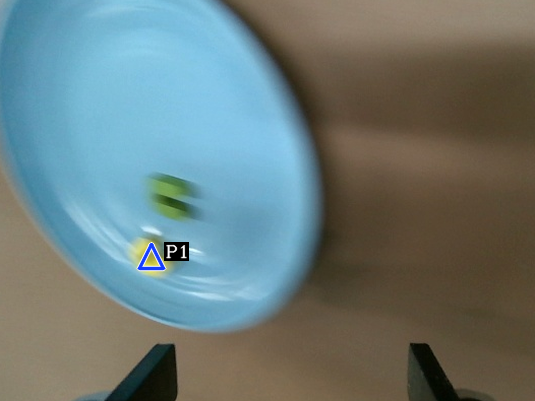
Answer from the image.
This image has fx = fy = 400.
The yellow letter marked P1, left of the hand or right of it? left
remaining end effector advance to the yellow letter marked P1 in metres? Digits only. 0.084
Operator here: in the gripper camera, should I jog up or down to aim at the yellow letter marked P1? up
